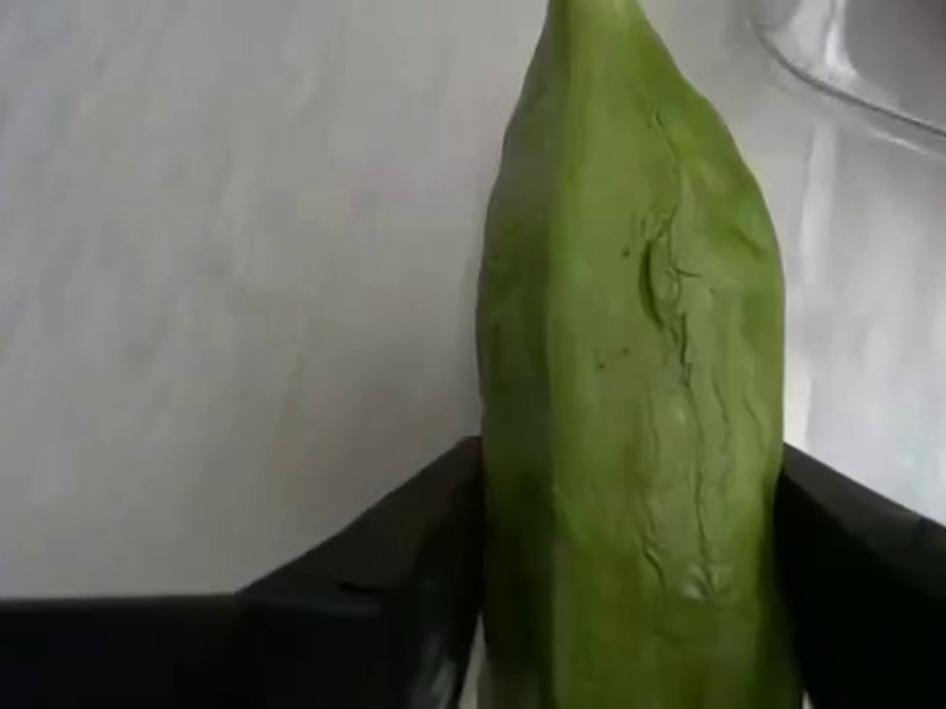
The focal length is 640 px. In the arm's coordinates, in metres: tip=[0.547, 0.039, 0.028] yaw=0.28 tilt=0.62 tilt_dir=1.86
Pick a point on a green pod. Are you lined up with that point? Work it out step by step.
Green pod: pixel (633, 394)
Spot straight below the gripper: (613, 465)
Offset right in the image ≈ -0.001 m
Offset up in the image ≈ 0.005 m
Image right, in the arm's axes = (cos(yaw), sin(yaw)) = (cos(0.28), sin(0.28)) = (0.961, 0.276)
Image up, in the arm's axes = (-sin(yaw), cos(yaw)) = (-0.276, 0.961)
Move = offset right · image right + offset up · image up = -0.001 · (0.961, 0.276) + 0.005 · (-0.276, 0.961) = (-0.002, 0.005) m
Target = tip + move = (0.547, 0.039) + (-0.002, 0.005) = (0.545, 0.044) m
Length of the move = √((-0.002)² + 0.005²) = 0.005 m
Lined up (within 0.02 m)? 0.005 < 0.02, so yes
